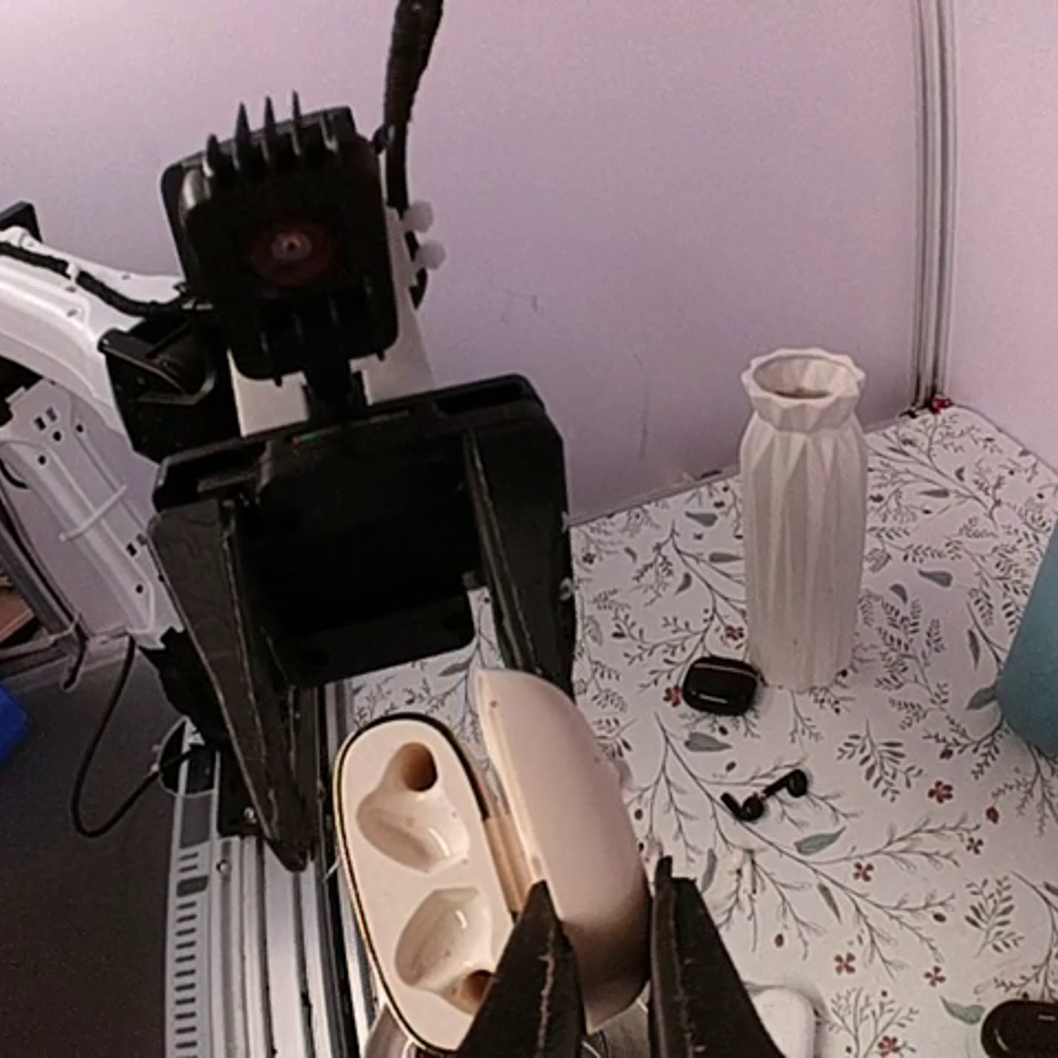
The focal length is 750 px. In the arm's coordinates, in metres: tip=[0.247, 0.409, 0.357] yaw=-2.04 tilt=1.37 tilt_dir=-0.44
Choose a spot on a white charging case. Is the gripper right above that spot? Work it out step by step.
White charging case: pixel (441, 858)
Going straight down, the gripper lands at: (614, 909)
Offset right in the picture ≈ -0.025 m
Offset up in the picture ≈ 0.007 m
Picture right, in the arm's axes = (cos(yaw), sin(yaw)) = (cos(-2.04), sin(-2.04)) = (-0.452, -0.892)
Picture up, in the arm's axes = (-sin(yaw), cos(yaw)) = (0.892, -0.452)
Move = offset right × picture right + offset up × picture up = -0.025 × (-0.452, -0.892) + 0.007 × (0.892, -0.452) = (0.018, 0.019) m
New position = tip + move = (0.247, 0.409) + (0.018, 0.019) = (0.265, 0.428) m
Length of the move = √(0.018² + 0.019²) = 0.026 m
Lined up (within 0.02 m)? 0.026 ≥ 0.02, so no
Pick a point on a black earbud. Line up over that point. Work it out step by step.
Black earbud: pixel (746, 810)
Going straight down, the gripper lands at: (614, 909)
Offset right in the picture ≈ 0.037 m
Offset up in the picture ≈ 0.210 m
Picture right, in the arm's axes = (cos(yaw), sin(yaw)) = (cos(-2.04), sin(-2.04)) = (-0.452, -0.892)
Picture up, in the arm's axes = (-sin(yaw), cos(yaw)) = (0.892, -0.452)
Move = offset right × picture right + offset up × picture up = 0.037 × (-0.452, -0.892) + 0.210 × (0.892, -0.452) = (0.171, -0.128) m
New position = tip + move = (0.247, 0.409) + (0.171, -0.128) = (0.418, 0.281) m
Length of the move = √(0.171² + (-0.128)²) = 0.214 m
Lined up to begin with (within 0.02 m)? 0.214 ≥ 0.02, so no
